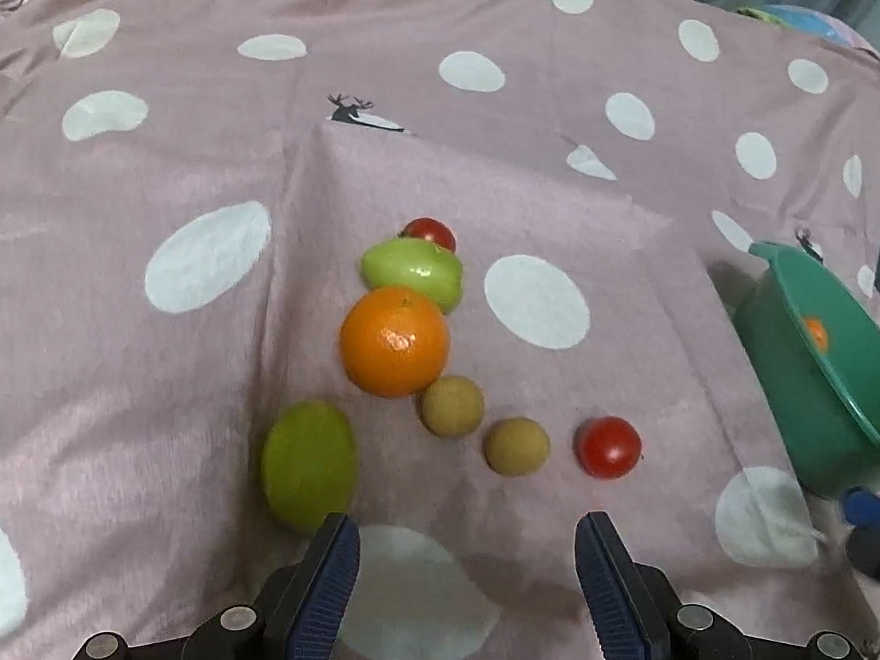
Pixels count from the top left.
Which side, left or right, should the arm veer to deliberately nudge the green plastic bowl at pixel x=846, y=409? Right.
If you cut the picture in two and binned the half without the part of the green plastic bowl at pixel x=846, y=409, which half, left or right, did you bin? Left.
